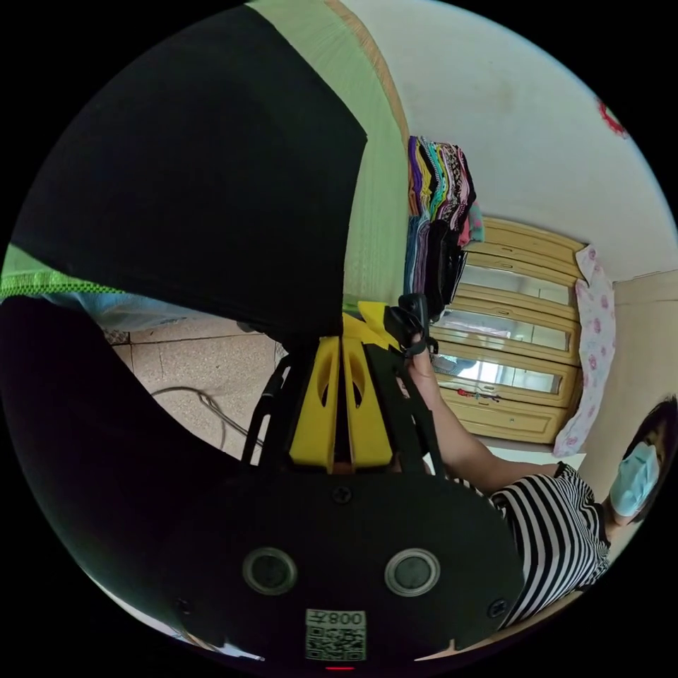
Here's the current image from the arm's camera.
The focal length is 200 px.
**Which is closer to the camera if you compare the spot at (390, 219) and the spot at (478, 345)?**
the spot at (390, 219)

**Give the 3D distance separating the spot at (436, 208) and the spot at (390, 219).**
around 61 cm

**is the spot at (436, 208) nearer to camera compared to the spot at (513, 286)
Answer yes or no.**
yes

**What's the camera's distance to the spot at (489, 388)?**
around 160 cm

**What depth does the camera see the spot at (483, 259) at?**
around 144 cm

**In this picture, how far from the camera is the spot at (439, 210)?**
around 88 cm

**I'd like to know the distance between the spot at (439, 210) and the spot at (513, 286).**
around 118 cm

